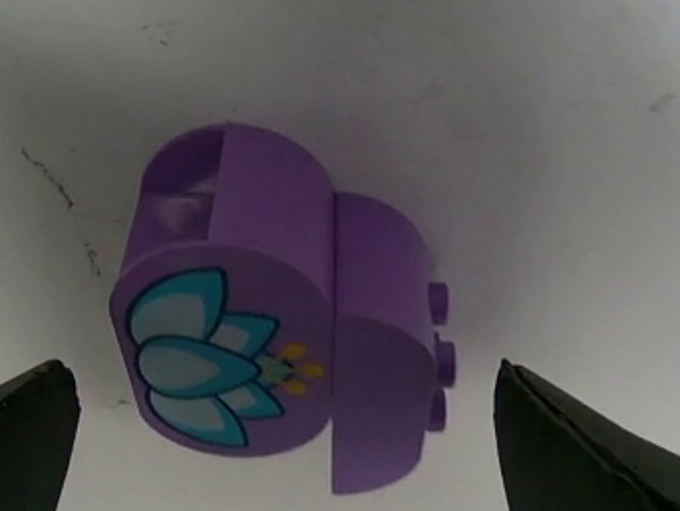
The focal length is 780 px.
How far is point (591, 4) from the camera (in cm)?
12.3
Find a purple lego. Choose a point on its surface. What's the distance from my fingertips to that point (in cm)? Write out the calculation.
Where the fingertips would meet: pixel (283, 377), depth ≈ 14.9 cm
Purple lego: pixel (279, 307), depth ≈ 12.7 cm
Forward = object depth - fingertip depth = 12.7 - 14.9 = -2.2 cm
Right of the fingertips ≈ 0.0 cm
Down from the fingertips ≈ -1.4 cm
Distance = √(forward² + right² + down²) = √((-2.2)² + 0.0² + (-1.4)²) = 2.6 cm
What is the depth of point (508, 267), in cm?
16.8
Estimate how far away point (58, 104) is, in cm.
13.8
